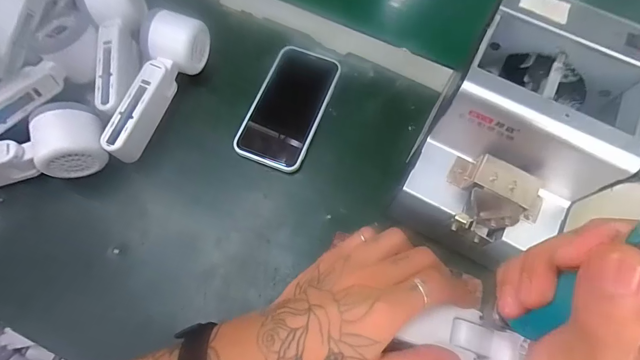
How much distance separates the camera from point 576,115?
22.9cm

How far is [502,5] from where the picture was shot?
26.1 centimetres

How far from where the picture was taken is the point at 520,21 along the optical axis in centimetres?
26.4

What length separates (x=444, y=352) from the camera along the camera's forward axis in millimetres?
244

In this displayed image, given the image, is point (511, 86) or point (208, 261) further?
point (208, 261)

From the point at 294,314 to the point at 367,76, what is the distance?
28.3cm

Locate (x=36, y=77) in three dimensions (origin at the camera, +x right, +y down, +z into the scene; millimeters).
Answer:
(-272, -99, 337)

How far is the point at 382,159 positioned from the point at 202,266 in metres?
0.211

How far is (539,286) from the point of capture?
173 millimetres

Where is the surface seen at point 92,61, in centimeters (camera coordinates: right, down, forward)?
(-22.8, -11.9, 35.1)

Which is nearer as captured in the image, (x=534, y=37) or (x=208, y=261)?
(x=534, y=37)

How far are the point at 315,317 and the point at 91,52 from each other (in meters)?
0.336

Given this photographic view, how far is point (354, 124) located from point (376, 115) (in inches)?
1.06

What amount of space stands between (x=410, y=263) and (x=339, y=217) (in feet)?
0.382

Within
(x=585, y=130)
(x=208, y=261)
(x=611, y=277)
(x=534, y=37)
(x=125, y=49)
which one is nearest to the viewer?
(x=611, y=277)

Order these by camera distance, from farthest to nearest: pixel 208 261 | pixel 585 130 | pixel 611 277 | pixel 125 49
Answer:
pixel 125 49, pixel 208 261, pixel 585 130, pixel 611 277

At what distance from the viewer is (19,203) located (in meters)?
0.326

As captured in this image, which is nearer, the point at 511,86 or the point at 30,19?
the point at 511,86

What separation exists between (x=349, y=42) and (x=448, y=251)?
0.263 m

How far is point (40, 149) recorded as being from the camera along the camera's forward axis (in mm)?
314

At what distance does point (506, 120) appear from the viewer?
0.242m

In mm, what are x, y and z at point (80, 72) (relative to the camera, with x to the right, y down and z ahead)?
(-241, -108, 353)

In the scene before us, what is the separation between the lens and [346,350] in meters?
0.219
